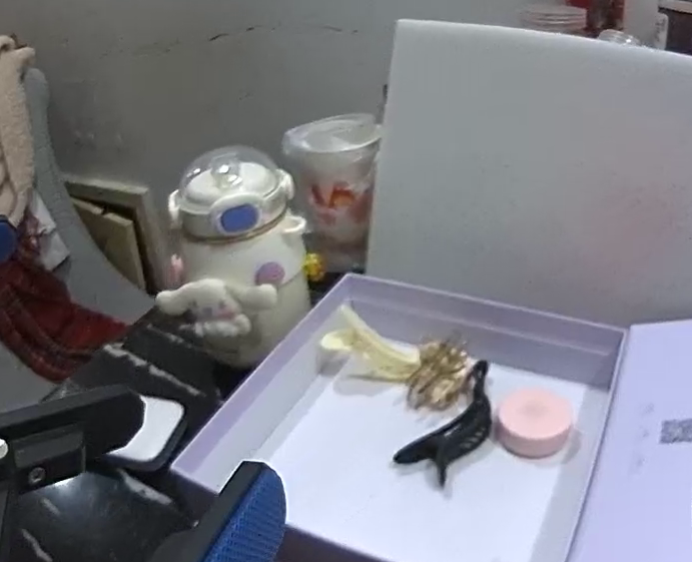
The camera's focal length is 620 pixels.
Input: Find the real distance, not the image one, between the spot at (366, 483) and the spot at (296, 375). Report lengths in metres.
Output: About 0.099 metres, straight-line.
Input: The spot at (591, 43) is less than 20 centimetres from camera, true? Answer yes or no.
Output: no
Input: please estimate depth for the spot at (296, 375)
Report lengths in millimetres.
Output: Roughly 442 millimetres.
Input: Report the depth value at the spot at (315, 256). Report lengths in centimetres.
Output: 58.5 centimetres from the camera.
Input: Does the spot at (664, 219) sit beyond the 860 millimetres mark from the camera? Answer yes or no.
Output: no
